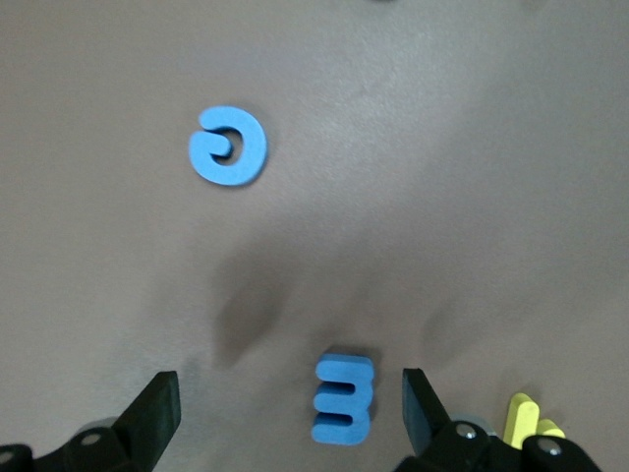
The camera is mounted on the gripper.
Input: Is the blue E-shaped letter near 345,397 nearer than 8 inches to the camera or not?
Output: yes
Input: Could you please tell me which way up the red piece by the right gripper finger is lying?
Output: The piece by the right gripper finger is actually yellow, not red.
Input: Looking at this photo, what's the depth of the spot at 533,358?
Output: ~6.3 inches
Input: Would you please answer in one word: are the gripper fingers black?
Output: Yes
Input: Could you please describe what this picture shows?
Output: Two blue foam-like character shapes and a partly hidden yellow piece lie on a plain greyish surface, with two black gripper fingers at the bottom edge.
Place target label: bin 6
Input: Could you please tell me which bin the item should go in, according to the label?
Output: Bin 6
